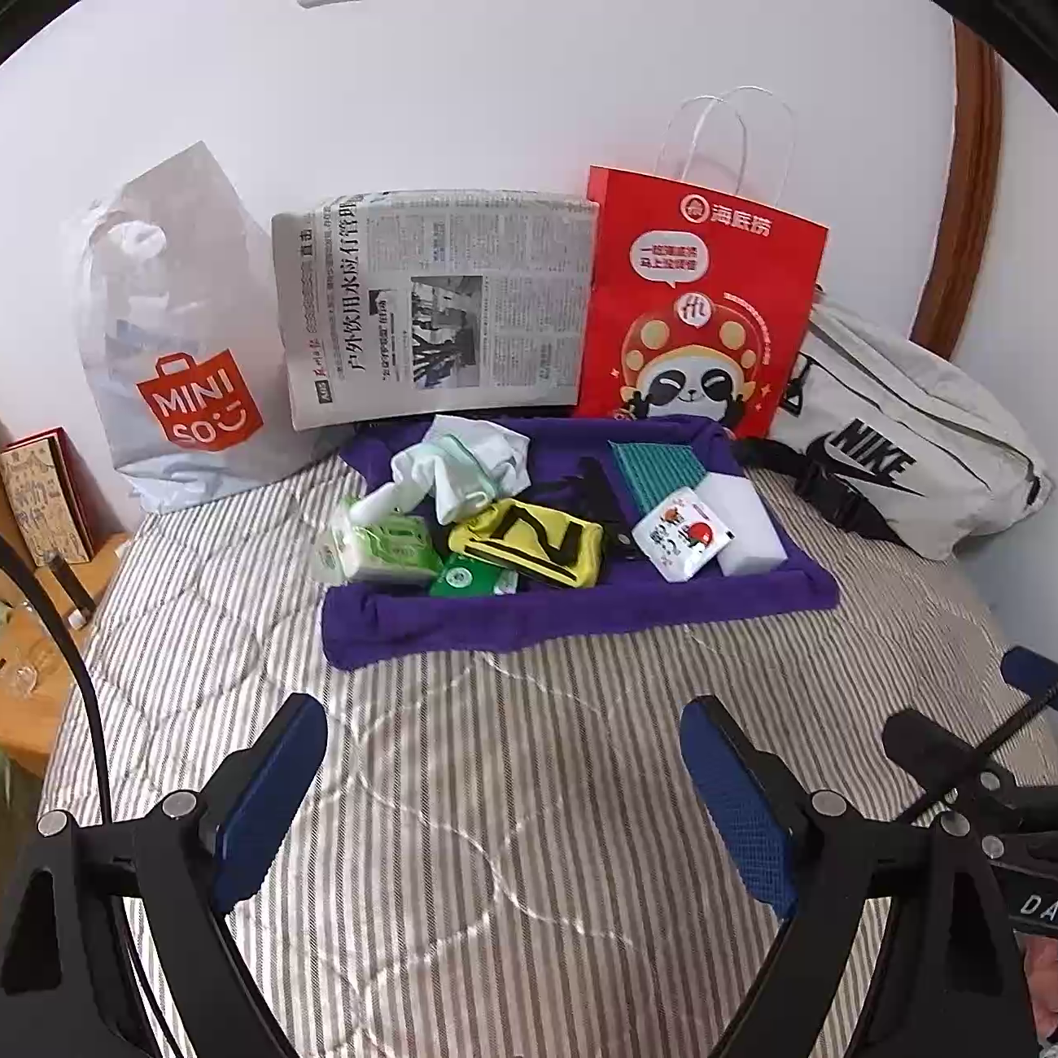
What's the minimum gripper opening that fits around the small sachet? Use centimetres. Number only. 6.3
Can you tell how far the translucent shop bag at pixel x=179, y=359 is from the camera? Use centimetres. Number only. 28.3
